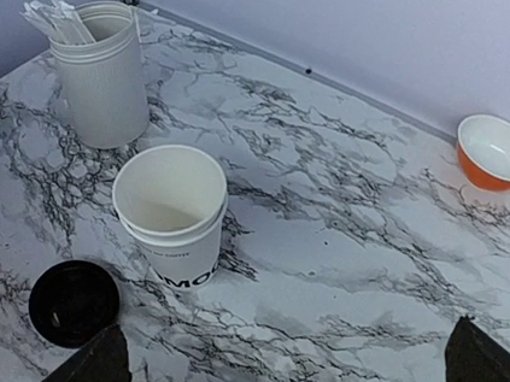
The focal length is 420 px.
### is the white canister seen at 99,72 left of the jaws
yes

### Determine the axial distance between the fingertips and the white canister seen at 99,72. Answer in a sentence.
Depth-wise, along the approach, the white canister seen at 99,72 lies in front of the fingers by 35.3 centimetres.

